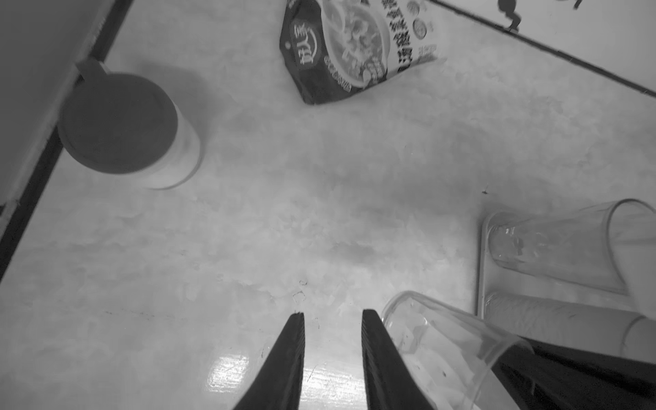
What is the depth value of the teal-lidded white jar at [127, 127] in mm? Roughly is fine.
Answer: Maybe 193 millimetres.
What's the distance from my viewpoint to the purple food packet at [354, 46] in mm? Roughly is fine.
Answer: I'd say 332 millimetres.
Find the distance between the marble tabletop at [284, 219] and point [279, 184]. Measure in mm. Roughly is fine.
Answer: Roughly 42 millimetres.
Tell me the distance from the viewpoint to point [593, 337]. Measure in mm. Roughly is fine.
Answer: I'd say 195 millimetres.
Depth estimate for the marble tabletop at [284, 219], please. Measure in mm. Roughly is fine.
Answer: The marble tabletop at [284, 219] sits about 284 millimetres away.
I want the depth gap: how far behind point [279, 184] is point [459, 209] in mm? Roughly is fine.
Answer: By about 45 millimetres.
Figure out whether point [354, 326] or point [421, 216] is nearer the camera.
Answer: Point [354, 326] is closer to the camera.
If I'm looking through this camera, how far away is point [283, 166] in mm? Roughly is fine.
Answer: It's 295 millimetres away.
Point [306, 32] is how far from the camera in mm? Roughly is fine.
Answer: 328 millimetres, roughly.
